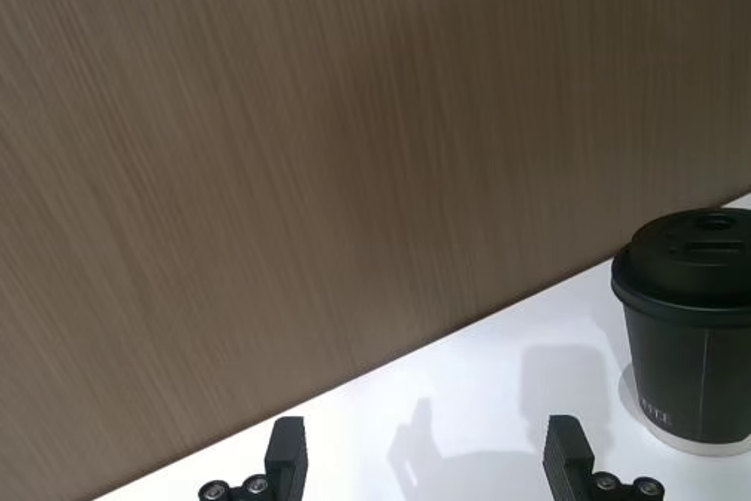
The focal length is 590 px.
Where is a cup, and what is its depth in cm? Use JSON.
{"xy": [719, 338], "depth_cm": 24.4}
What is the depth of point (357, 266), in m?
0.389
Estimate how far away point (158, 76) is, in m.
0.294
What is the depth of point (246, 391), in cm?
38.8
